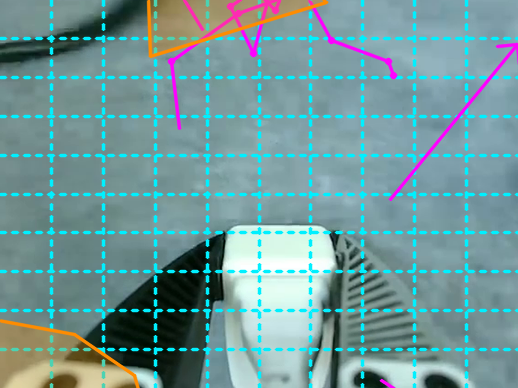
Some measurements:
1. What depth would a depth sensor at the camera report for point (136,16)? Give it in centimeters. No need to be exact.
11cm
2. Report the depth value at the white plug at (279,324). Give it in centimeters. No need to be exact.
10cm
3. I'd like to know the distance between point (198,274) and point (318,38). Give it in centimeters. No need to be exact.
7cm
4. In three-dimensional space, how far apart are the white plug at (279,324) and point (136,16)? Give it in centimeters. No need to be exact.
9cm
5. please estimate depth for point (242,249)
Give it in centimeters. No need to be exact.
12cm
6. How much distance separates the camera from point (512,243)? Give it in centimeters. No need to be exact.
11cm
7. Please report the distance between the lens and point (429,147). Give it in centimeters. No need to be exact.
11cm
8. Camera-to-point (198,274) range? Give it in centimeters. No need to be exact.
11cm
